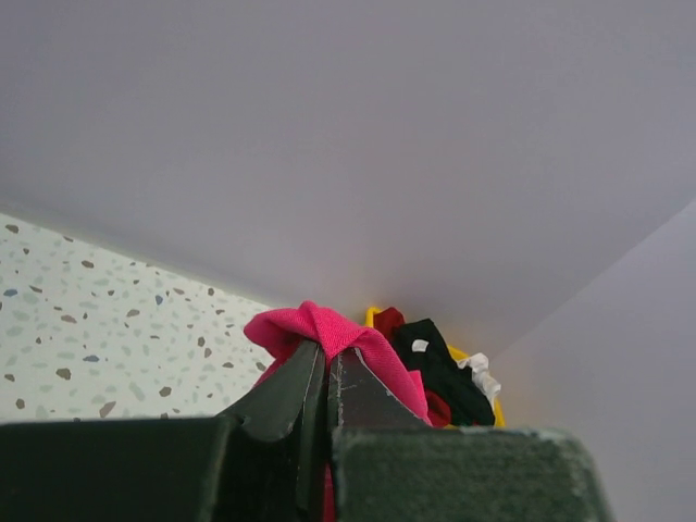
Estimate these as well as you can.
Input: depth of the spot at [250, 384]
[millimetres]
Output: 711 millimetres
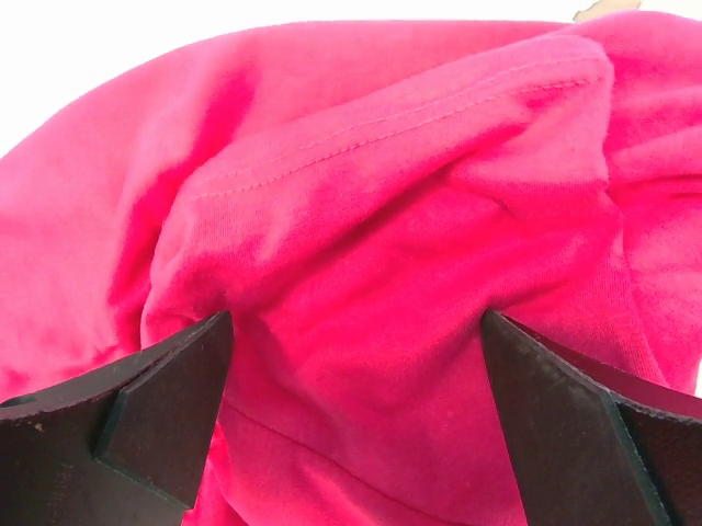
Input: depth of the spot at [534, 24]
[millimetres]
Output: 128 millimetres
